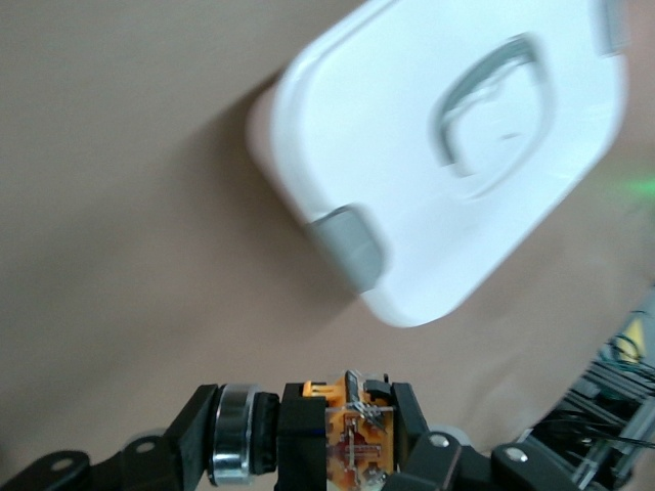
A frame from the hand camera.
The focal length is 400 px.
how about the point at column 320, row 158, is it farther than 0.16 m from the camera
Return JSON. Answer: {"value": true}
